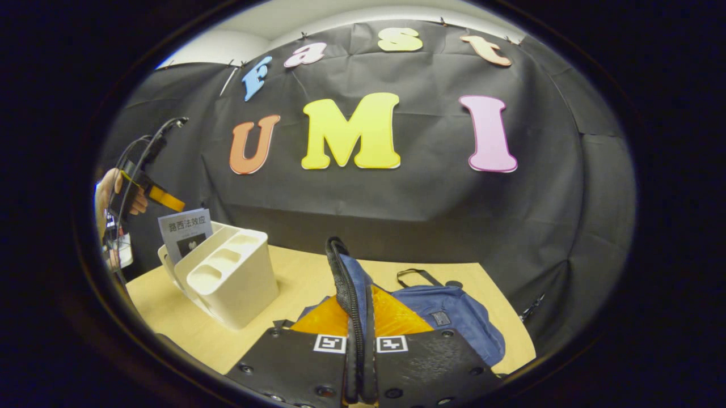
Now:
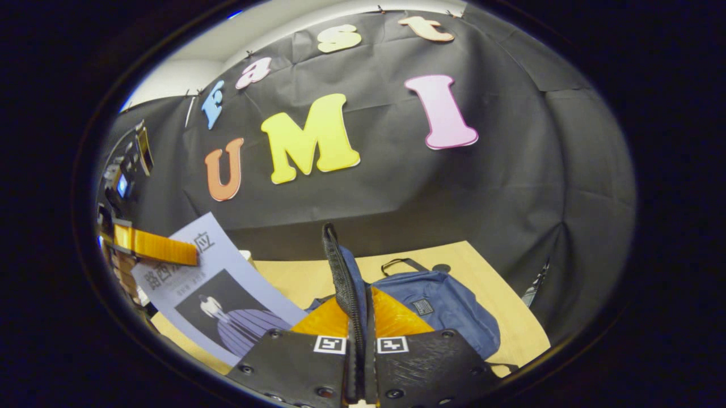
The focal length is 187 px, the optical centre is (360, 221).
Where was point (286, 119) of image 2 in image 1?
[332, 107]
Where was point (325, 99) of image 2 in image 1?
[377, 96]
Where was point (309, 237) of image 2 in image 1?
[329, 231]
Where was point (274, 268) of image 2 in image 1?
[282, 255]
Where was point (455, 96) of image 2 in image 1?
[504, 122]
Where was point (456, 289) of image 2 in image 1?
[472, 304]
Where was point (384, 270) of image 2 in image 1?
[399, 277]
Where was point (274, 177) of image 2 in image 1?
[305, 162]
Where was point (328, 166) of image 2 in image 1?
[366, 163]
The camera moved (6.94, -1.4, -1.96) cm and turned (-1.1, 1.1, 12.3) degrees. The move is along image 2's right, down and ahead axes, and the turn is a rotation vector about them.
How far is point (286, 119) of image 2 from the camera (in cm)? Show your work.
Same point in image 1: (332, 107)
Lens distortion: too large to triangulate
Depth ≈ 56.7 cm
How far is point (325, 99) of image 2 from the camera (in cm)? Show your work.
Same point in image 1: (377, 96)
Lens distortion: too large to triangulate
Depth ≈ 52.3 cm
